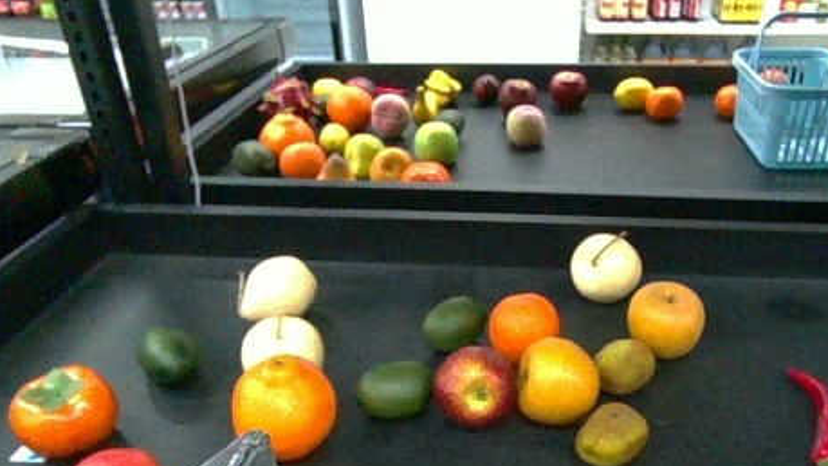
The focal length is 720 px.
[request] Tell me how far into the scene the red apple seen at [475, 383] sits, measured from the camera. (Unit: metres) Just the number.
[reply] 0.690
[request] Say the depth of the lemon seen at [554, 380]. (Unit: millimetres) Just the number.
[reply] 693
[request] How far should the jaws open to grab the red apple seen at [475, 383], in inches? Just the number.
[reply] 3.1
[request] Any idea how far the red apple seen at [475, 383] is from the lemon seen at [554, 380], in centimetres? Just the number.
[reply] 7.6
